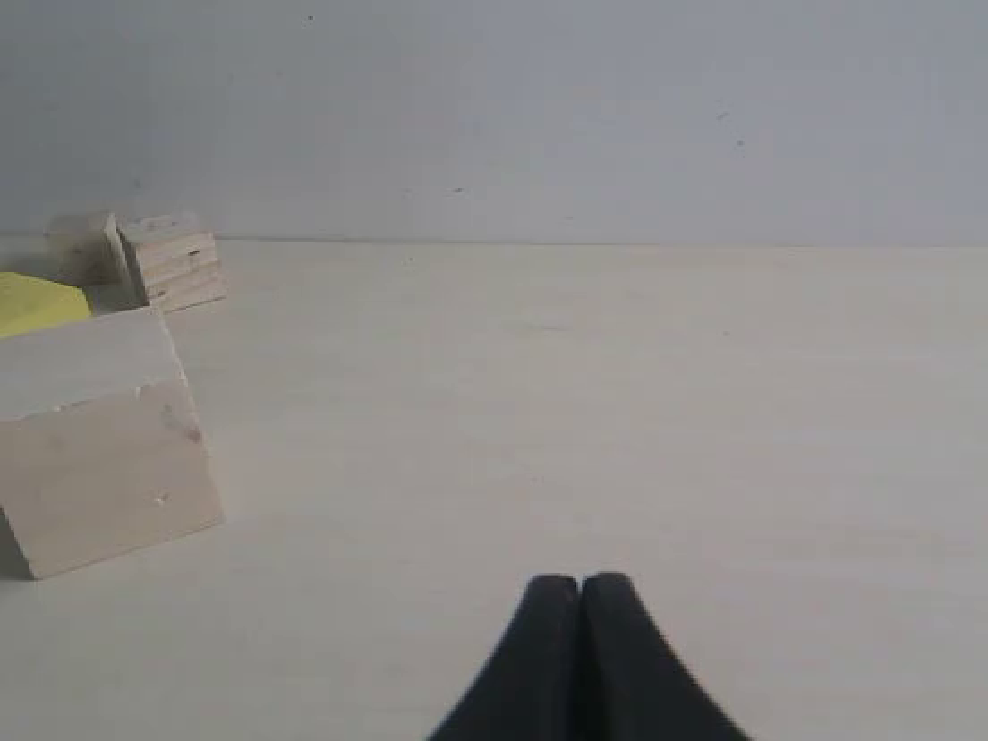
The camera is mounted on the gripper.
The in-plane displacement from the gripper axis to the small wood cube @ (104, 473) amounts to 194 millimetres to the left and 87 millimetres down.
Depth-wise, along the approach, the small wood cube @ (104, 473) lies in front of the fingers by 239 millimetres.
